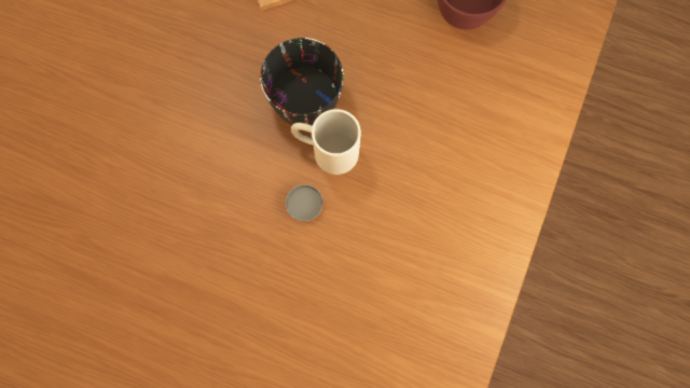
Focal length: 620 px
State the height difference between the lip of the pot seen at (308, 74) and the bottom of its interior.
7.9 centimeters
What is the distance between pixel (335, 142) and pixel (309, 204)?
10.8 centimeters
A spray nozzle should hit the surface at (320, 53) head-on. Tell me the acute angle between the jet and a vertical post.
84°
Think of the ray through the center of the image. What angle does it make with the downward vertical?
13°
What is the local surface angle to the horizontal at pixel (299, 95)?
0°
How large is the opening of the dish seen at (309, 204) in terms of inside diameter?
5.5 centimeters
